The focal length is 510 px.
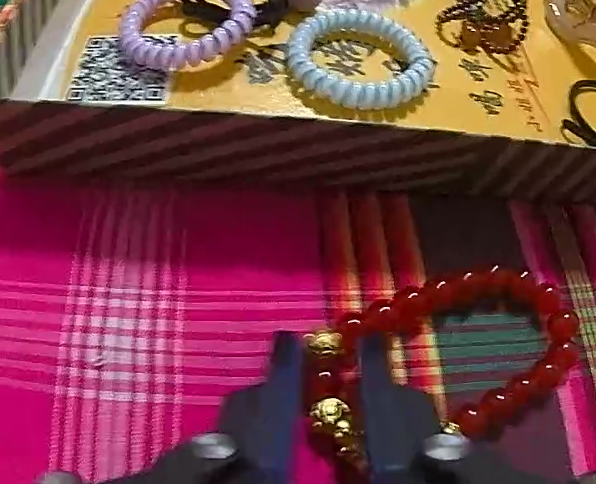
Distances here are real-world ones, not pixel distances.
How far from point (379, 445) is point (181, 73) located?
0.144 m

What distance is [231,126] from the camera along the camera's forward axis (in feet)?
0.425

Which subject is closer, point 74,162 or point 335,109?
point 74,162

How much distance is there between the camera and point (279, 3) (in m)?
0.193

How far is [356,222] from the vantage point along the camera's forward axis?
156 mm

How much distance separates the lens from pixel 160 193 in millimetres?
152

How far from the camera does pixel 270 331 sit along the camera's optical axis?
0.443 feet

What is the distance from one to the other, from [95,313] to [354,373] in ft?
0.233

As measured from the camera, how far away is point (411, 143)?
0.135 meters

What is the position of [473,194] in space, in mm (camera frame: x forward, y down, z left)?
(161, -15, -58)

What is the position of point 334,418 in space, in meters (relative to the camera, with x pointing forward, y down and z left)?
(0.122, 0.044, -0.009)

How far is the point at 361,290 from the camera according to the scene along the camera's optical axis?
14.4 cm

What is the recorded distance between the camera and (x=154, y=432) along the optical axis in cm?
11.7

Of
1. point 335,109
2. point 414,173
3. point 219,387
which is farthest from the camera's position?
point 335,109

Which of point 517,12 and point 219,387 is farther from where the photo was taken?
point 517,12

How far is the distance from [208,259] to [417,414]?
7.5 centimetres

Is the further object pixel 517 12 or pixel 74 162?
pixel 517 12

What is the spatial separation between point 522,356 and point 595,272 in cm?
4.7

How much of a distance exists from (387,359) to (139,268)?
2.86 inches

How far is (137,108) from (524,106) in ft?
0.494

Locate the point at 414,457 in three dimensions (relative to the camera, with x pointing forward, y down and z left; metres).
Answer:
(0.080, 0.037, -0.019)

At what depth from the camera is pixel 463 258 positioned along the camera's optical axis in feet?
0.504

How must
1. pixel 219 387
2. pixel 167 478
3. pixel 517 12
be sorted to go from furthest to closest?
pixel 517 12 → pixel 219 387 → pixel 167 478
